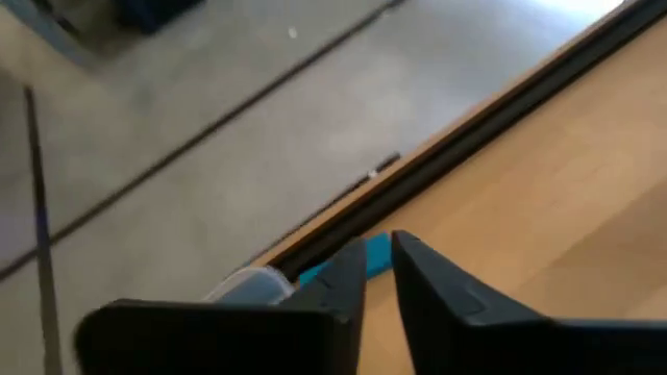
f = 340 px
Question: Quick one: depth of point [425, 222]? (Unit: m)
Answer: Depth: 0.272 meters.

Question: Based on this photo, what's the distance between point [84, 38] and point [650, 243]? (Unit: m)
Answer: Close to 3.158 meters.

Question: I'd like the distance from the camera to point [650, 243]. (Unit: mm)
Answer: 223 millimeters from the camera.

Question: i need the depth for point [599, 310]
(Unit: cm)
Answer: Estimated at 21.4 centimeters.

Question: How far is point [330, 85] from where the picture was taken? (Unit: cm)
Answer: 149.1 centimeters from the camera.

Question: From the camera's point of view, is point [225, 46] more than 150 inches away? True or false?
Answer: false

